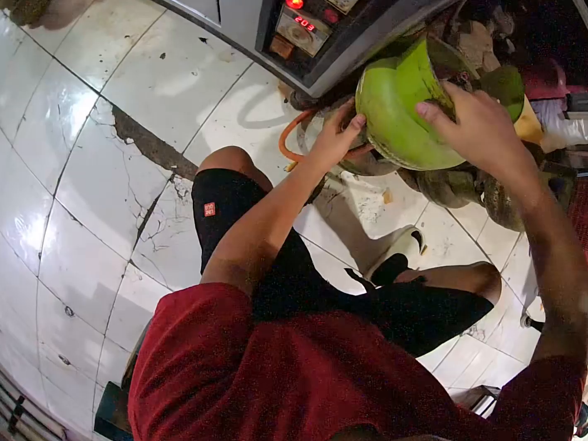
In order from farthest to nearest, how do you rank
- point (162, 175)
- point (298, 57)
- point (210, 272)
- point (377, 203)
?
point (377, 203)
point (162, 175)
point (298, 57)
point (210, 272)

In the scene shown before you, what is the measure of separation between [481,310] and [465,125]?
43.0 cm

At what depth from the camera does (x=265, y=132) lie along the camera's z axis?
0.73m

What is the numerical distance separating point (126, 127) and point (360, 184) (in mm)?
799

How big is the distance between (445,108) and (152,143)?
2.486 feet

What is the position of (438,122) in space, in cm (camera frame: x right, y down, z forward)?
(16.6, -11.4, 24.6)

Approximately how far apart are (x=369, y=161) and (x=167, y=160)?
0.59 meters

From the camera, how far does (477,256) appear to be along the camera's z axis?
101.9 cm

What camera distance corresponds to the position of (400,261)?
0.83 m

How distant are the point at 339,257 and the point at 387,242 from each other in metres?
0.19

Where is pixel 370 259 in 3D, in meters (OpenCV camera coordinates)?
(0.271, 0.142, 0.881)

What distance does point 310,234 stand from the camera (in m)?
0.80

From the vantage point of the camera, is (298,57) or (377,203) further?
(377,203)

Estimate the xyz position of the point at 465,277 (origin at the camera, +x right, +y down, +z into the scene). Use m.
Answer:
(0.380, 0.134, 0.472)

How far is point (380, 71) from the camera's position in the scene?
0.34 m

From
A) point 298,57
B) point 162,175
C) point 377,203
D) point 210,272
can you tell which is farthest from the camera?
point 377,203

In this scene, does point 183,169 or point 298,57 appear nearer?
point 298,57

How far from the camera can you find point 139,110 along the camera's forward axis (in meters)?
0.65

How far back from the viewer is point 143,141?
0.67 m

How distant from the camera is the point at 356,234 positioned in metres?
0.86

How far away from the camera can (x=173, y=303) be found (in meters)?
0.27

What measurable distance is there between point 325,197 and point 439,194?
37.4cm
